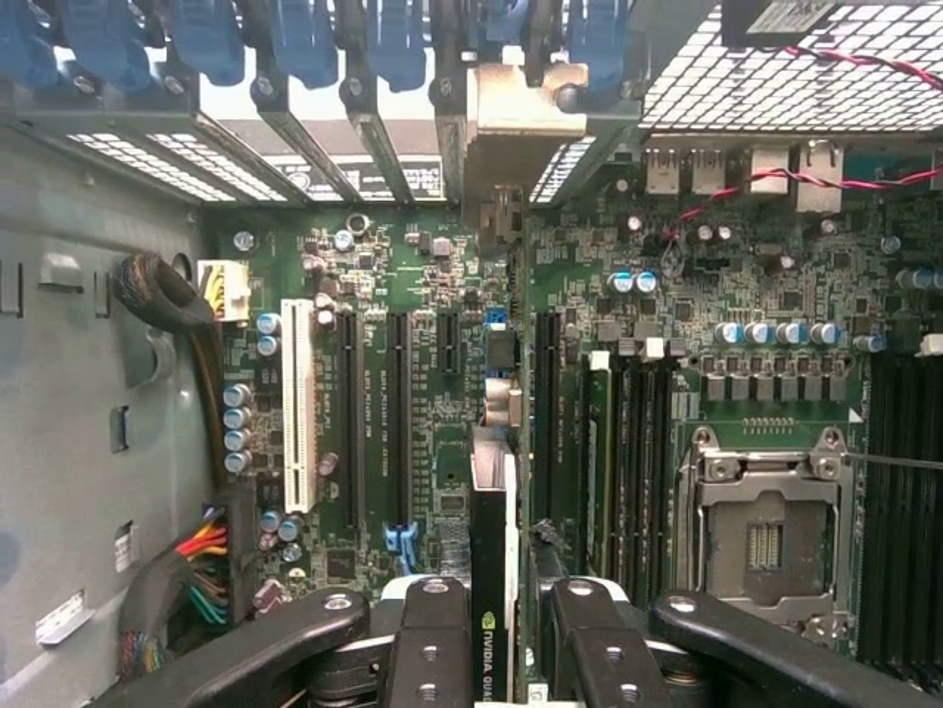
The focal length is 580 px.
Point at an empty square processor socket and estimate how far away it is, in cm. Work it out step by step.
Pixel: (762, 537)
Edge pixels: (681, 523), (851, 529)
Size in the image = sqrt((851 - 681)^2 + (529 - 523)^2) = 170 px
Real size: about 7.5 cm
Distance = focal length * real size / size in the image = 580 * 7.5 / 170 = 25.6 cm
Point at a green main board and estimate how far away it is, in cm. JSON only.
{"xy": [369, 295], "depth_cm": 24.1}
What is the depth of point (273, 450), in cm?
24.5
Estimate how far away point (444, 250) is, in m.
0.238
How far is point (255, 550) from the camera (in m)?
0.240
